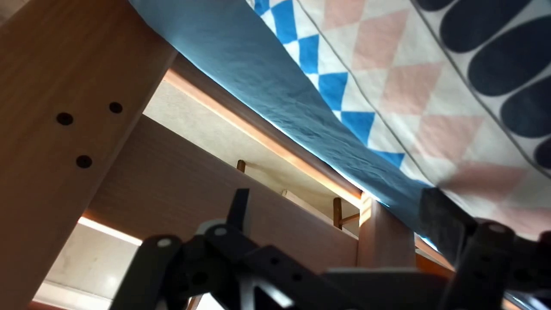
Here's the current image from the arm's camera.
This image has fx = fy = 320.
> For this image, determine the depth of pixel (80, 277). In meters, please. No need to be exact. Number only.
1.39
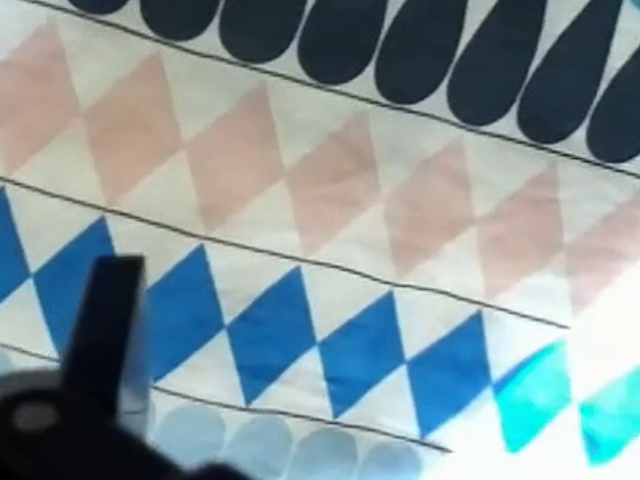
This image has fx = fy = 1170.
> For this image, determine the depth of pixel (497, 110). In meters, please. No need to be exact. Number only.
0.27
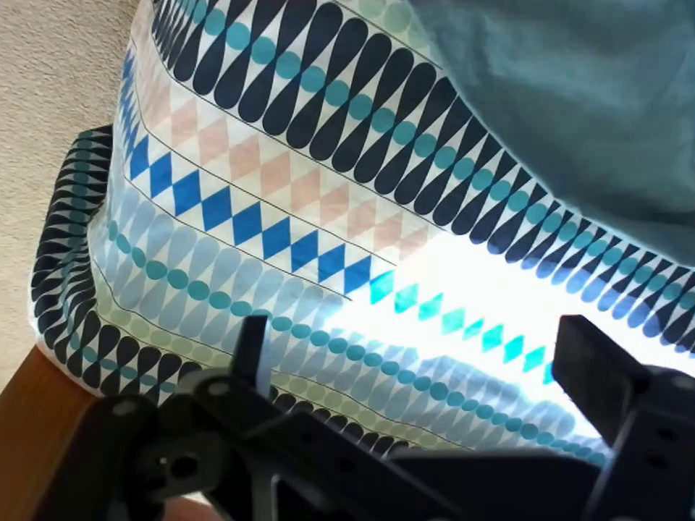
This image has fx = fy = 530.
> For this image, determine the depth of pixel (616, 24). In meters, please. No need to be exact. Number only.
0.33
